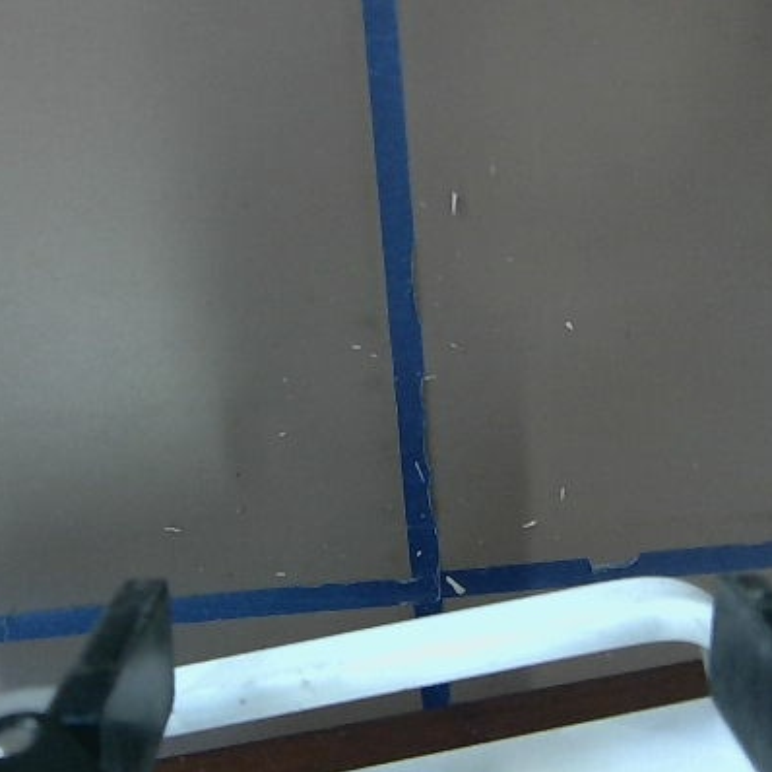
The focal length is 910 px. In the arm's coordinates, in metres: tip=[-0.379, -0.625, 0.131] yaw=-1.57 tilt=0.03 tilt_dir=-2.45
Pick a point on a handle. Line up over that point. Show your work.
Handle: at (381, 662)
Where the gripper would land: (413, 396)
Gap right in the picture ~ -0.011 m
Gap up in the picture ~ -0.020 m
Picture right, in the arm's axes = (cos(yaw), sin(yaw)) = (cos(-1.57), sin(-1.57)) = (0.001, -1.000)
Picture up, in the arm's axes = (-sin(yaw), cos(yaw)) = (1.000, 0.001)
Move = gap right * picture right + gap up * picture up = -0.011 * (0.001, -1.000) + (-0.020) * (1.000, 0.001) = (-0.020, 0.011) m
New position = tip + move = (-0.379, -0.625) + (-0.020, 0.011) = (-0.399, -0.614) m
Distance to move = sqrt((-0.020)**2 + 0.011**2) = 0.023 m
Lined up to begin with (within 0.02 m)? 0.023 >= 0.02, so no
